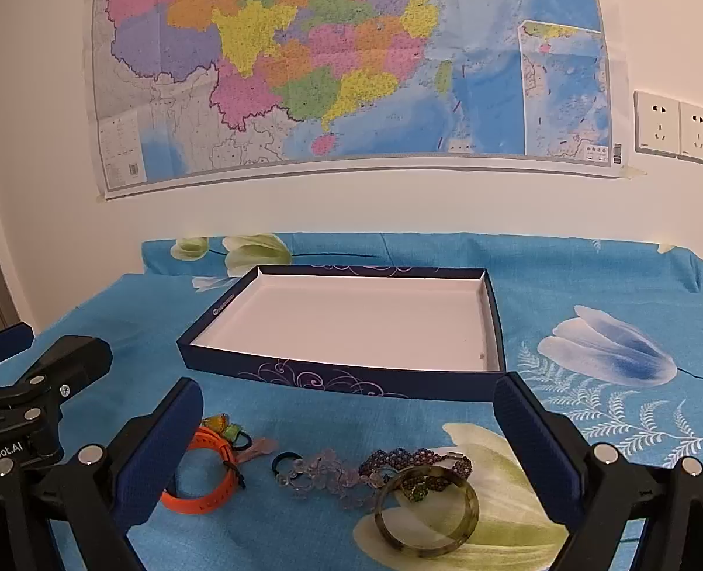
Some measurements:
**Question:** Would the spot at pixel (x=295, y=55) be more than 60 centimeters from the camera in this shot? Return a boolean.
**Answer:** False

